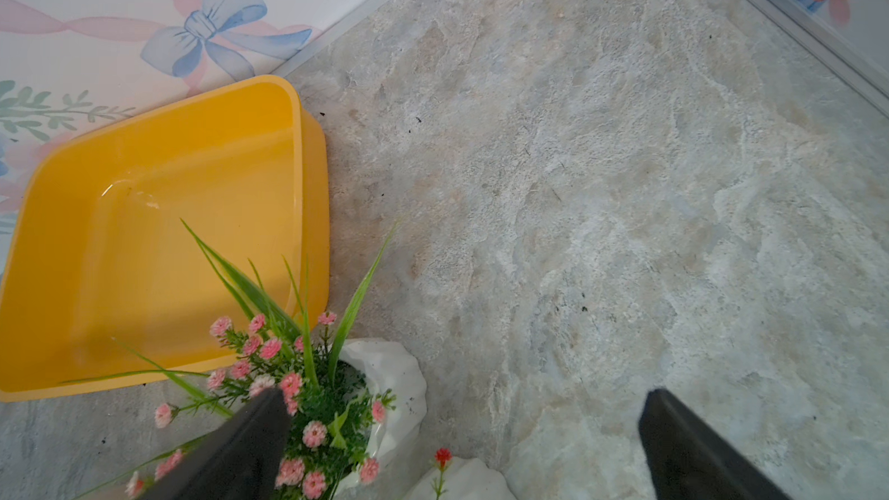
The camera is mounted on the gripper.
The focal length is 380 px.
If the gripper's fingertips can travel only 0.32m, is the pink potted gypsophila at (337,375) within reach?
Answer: yep
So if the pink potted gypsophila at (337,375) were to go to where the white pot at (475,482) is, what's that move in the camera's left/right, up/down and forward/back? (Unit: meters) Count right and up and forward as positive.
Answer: [+0.095, -0.073, +0.005]
